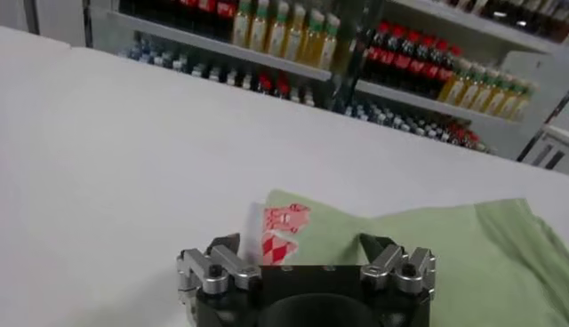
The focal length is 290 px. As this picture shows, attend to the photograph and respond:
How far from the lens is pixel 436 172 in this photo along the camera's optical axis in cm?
48.9

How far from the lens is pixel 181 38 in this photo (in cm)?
113.8

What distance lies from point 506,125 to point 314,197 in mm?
1531

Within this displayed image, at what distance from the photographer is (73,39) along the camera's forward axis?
1684mm

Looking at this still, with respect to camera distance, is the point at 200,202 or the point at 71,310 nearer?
the point at 71,310

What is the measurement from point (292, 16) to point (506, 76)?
1015 mm

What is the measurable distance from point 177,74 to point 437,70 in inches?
46.92

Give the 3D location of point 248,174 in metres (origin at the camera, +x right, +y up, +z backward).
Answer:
(-0.041, -0.007, -0.336)

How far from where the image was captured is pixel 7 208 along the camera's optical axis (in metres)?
0.217

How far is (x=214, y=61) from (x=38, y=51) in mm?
1037

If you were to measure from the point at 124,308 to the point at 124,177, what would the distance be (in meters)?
0.134

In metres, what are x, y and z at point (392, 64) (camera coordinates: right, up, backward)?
(0.471, 0.453, -1.274)

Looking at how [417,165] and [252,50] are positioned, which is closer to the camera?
[417,165]

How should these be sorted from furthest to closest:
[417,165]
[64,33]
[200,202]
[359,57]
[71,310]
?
1. [64,33]
2. [359,57]
3. [417,165]
4. [200,202]
5. [71,310]

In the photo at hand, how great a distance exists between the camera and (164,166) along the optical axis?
306 millimetres

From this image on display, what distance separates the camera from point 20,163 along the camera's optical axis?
0.838 feet

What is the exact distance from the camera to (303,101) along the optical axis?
4.483 ft

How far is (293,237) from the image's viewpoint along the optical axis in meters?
0.272

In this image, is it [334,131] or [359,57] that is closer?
[334,131]

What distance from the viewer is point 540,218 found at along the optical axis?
0.447 metres

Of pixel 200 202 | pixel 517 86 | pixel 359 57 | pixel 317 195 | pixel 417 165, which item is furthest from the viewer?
pixel 517 86

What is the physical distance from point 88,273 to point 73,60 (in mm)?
396

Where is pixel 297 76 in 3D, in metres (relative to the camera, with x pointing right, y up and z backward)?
(0.064, 0.457, -1.467)
